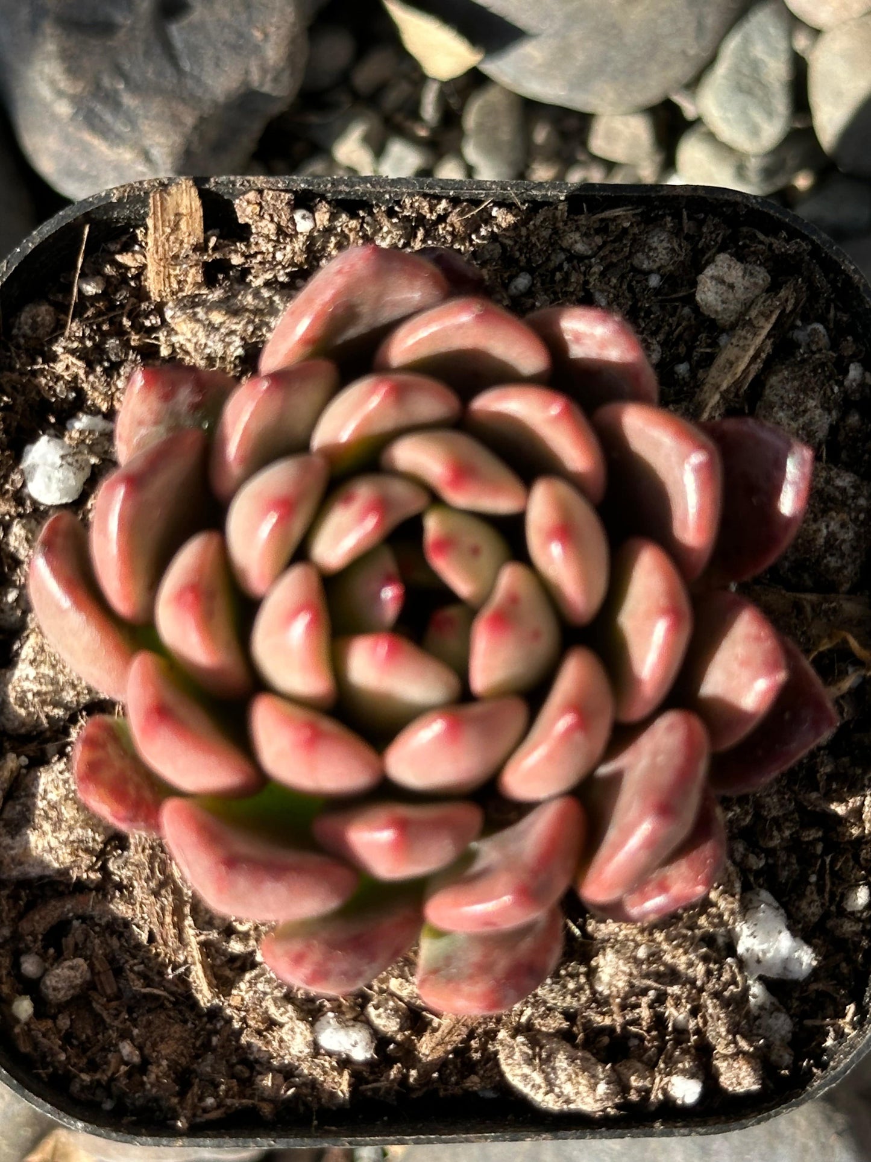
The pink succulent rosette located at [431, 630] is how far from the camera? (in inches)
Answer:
4.6 in.
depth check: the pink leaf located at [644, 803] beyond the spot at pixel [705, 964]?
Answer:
No.
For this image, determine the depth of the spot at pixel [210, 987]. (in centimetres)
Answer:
14.6 cm.
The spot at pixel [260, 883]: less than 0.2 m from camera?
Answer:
Yes.
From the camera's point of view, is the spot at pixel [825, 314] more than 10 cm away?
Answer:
Yes.
